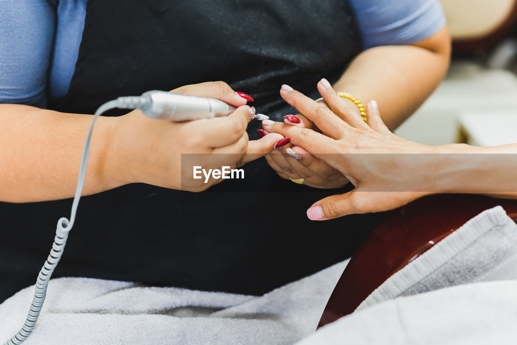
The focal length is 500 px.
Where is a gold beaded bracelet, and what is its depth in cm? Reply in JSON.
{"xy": [356, 103], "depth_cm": 65.4}
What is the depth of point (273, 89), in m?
0.65
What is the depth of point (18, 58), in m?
0.58
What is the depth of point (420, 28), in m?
0.74
